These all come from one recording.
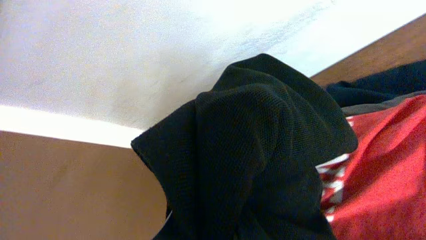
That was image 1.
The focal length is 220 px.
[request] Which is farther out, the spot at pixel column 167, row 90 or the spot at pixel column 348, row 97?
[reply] I'd go with the spot at pixel column 167, row 90.
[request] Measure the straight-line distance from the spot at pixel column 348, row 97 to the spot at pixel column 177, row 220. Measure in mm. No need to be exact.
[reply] Around 279 millimeters.
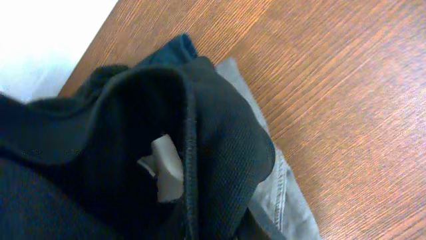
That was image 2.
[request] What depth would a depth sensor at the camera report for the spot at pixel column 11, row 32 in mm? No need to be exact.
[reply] Somewhere near 208 millimeters.
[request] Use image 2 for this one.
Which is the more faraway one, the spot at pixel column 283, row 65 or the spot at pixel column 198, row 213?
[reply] The farther one is the spot at pixel column 283, row 65.
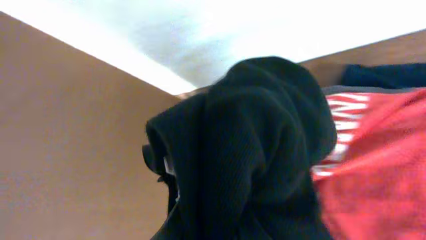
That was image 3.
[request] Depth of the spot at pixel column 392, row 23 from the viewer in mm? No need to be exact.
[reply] 304 millimeters from the camera.
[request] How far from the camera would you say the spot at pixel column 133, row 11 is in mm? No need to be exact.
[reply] Looks like 303 millimeters.
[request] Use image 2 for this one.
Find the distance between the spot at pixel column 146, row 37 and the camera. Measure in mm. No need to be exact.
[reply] Roughly 259 millimeters from the viewpoint.
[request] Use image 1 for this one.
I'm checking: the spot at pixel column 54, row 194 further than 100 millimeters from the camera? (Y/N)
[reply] Y
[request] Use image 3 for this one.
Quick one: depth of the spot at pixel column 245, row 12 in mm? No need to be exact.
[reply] 298 millimeters.
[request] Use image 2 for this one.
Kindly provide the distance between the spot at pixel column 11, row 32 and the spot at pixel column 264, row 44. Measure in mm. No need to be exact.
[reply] Roughly 250 millimeters.
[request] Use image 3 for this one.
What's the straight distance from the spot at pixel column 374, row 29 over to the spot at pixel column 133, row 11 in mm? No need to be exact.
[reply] ~352 millimeters
